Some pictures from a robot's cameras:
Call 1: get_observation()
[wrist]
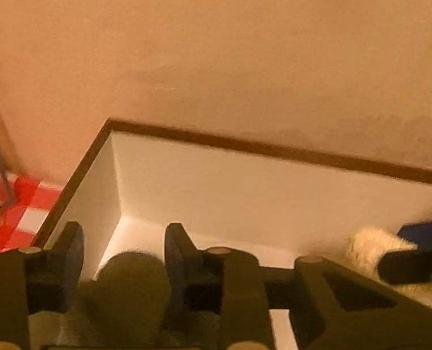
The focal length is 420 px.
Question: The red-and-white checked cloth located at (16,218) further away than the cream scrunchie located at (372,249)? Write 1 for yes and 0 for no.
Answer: 1

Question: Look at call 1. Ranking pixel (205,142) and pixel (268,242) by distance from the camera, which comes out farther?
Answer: pixel (268,242)

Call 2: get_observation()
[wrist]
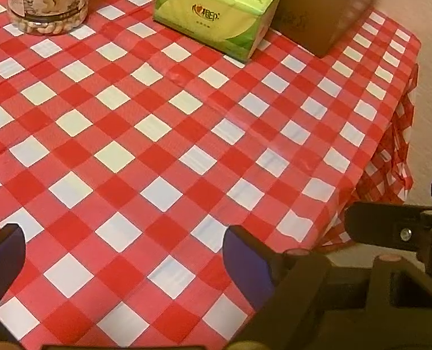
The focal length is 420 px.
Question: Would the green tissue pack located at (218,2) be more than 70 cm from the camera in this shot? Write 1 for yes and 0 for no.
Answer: 0

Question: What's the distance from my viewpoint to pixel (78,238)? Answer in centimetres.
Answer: around 31.7 cm

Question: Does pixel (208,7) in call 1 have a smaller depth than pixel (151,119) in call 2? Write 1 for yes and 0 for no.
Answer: 1

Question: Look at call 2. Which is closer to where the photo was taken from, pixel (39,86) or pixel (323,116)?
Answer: pixel (39,86)

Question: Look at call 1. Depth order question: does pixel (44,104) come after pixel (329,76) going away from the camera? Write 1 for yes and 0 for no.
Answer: 1

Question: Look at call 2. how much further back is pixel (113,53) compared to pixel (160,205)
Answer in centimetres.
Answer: around 10.3 cm

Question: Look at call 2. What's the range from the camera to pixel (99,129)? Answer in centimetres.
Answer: around 38.8 cm

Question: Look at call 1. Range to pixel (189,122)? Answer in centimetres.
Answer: around 34.8 cm

